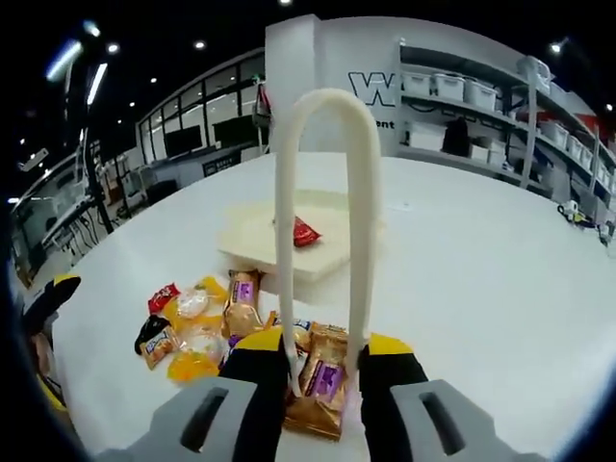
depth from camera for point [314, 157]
2.7 feet

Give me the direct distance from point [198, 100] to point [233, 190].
14.4 feet

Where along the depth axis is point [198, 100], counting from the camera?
9.6 feet

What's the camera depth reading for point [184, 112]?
10.2 feet

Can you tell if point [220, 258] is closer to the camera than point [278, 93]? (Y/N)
Y

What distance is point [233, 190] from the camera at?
1.6 feet

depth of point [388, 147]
7.3 feet

